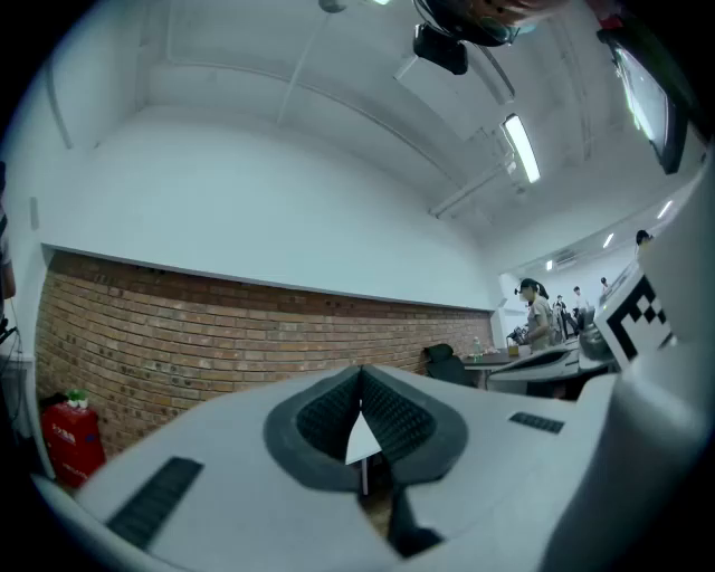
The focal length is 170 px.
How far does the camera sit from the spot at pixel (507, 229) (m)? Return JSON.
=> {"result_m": 2.68}
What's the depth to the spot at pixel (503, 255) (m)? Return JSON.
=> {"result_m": 2.73}
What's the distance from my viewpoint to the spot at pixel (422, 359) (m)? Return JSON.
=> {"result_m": 1.43}
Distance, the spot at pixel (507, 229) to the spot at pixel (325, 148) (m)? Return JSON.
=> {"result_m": 3.61}
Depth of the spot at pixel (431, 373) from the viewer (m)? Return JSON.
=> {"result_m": 1.18}
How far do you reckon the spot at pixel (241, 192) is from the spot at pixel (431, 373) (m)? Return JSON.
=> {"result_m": 1.87}
